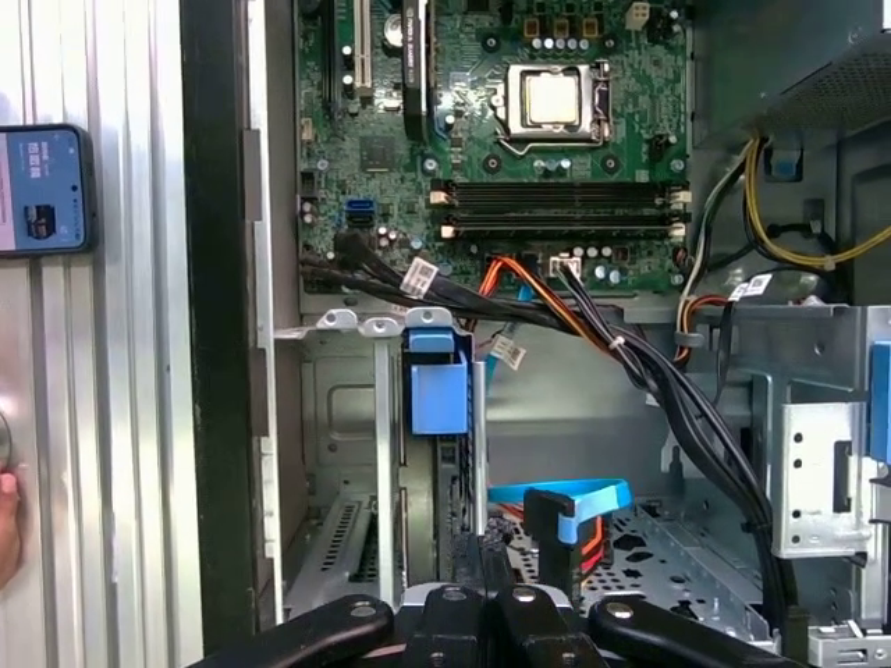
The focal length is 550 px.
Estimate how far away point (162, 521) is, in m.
0.364
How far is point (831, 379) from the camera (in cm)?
23.0
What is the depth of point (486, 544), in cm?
15.9
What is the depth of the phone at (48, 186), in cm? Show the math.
Actual span ~ 7.9 cm
Endpoints: (48, 124), (48, 253)
Span in pixels = 253 - 124 = 129 px
Depth = focal length * actual span / span in pixels = 550 * 7.9 / 129 = 33.7 cm
